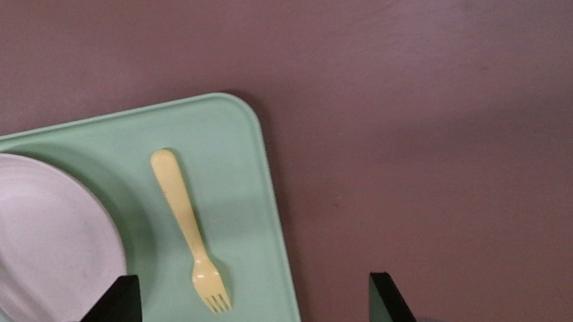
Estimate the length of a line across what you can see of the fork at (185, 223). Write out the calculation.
True size ≈ 15.6 cm
Endpoints: (157, 150), (219, 312)
Size in the image = √((219 − 157)² + (312 − 150)²) = 173 px
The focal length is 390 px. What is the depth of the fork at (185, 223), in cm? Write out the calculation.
Depth = focal length × true size / size in the image = 390 × 15.6 / 173 = 35.2 cm
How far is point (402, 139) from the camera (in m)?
0.32
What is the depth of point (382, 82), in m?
0.31
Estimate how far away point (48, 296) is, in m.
0.35
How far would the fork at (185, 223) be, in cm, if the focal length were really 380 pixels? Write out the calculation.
Depth = focal length × true size / size in the image = 380 × 15.6 / 173 = 34.3 cm
